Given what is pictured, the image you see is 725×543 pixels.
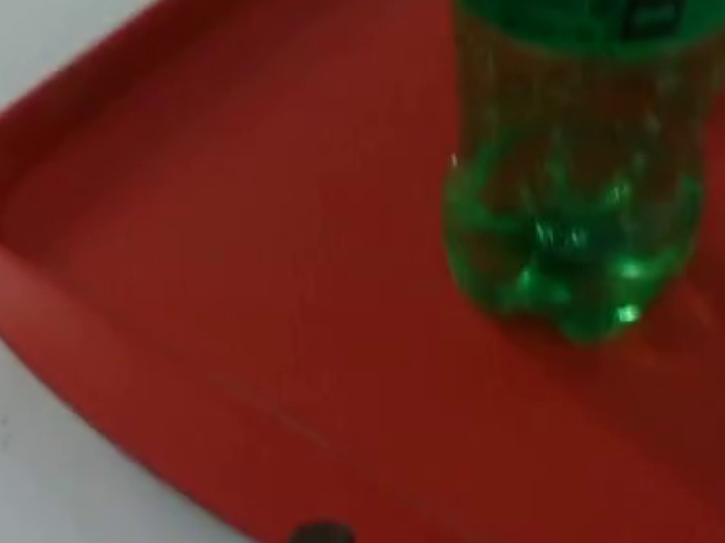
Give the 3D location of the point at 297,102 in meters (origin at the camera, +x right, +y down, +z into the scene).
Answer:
(-0.019, -0.049, 0.340)

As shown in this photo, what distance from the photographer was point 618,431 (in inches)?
10.49

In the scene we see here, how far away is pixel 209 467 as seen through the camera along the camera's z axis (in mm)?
252

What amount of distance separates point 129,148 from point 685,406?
0.166 m

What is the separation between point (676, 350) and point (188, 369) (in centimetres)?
11.8

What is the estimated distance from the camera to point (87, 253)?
30.6cm

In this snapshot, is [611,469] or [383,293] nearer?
[611,469]

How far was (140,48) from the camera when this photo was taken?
345 mm

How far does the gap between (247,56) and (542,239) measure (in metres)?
0.131

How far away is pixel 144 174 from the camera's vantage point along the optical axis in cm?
32.3

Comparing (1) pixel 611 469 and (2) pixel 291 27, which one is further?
(2) pixel 291 27

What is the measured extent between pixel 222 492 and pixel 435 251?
90mm

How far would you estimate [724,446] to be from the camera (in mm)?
263

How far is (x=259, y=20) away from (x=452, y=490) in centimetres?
17.2

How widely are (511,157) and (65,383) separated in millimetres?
110

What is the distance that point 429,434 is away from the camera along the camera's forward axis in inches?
10.54

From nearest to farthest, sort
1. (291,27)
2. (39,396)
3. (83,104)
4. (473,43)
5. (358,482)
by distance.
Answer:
1. (473,43)
2. (358,482)
3. (39,396)
4. (83,104)
5. (291,27)

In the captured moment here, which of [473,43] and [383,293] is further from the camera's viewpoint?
[383,293]

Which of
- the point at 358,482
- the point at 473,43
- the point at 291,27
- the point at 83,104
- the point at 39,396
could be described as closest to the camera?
the point at 473,43

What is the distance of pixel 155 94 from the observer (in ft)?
1.125

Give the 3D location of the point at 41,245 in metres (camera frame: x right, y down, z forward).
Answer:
(-0.083, -0.007, 0.307)

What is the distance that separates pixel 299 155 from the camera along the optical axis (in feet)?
1.070

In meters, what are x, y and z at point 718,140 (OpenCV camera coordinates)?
(0.100, -0.037, 0.325)
